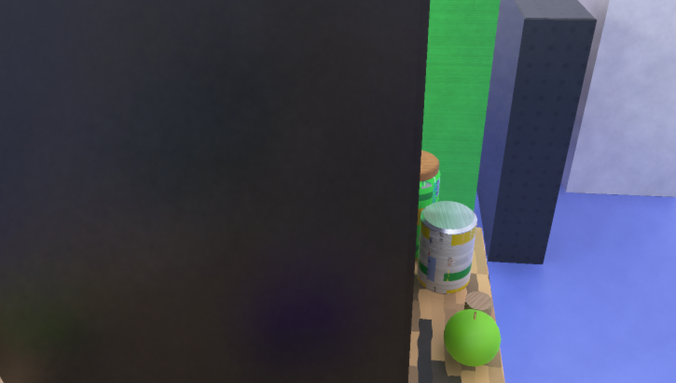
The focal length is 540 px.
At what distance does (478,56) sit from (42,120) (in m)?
0.692

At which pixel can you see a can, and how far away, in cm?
(446, 247), 69.8 cm

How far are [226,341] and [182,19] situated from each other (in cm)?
30.7

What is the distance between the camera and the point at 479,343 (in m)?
0.607

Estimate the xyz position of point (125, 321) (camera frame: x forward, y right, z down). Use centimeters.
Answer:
(52.9, -20.4, 12.5)

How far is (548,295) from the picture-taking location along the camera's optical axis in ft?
6.105

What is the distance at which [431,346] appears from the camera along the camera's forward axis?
670 millimetres

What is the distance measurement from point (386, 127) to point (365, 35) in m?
0.067

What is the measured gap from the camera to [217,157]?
16.46 inches

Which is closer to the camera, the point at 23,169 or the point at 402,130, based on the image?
the point at 402,130

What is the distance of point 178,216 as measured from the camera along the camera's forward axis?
453 millimetres

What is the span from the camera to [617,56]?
205.8cm

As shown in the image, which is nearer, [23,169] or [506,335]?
[23,169]

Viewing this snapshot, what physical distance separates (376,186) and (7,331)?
41.2 centimetres

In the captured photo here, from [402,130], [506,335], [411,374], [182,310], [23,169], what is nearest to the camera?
[402,130]

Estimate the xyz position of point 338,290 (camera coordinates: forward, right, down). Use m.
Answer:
(0.478, 0.000, 0.087)

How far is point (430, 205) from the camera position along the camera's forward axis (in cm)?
73.4

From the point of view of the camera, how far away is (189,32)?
368 mm
